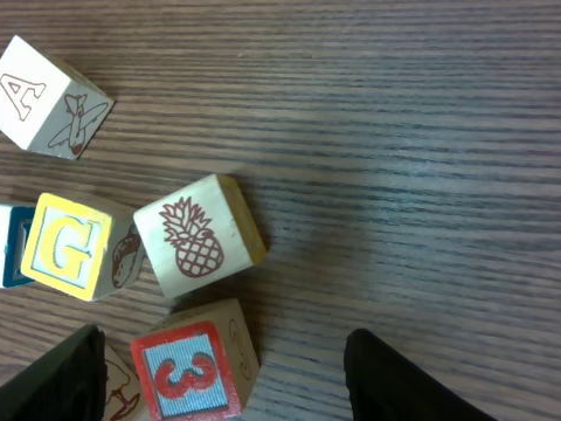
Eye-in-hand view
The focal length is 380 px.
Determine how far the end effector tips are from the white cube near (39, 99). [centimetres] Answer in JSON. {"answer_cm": 10.6}
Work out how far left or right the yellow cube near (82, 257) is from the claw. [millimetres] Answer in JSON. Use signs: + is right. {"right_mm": -50}
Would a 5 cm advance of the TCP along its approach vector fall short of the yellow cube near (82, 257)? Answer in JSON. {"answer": false}
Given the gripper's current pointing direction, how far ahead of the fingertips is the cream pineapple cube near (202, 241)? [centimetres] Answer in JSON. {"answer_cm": 2.9}
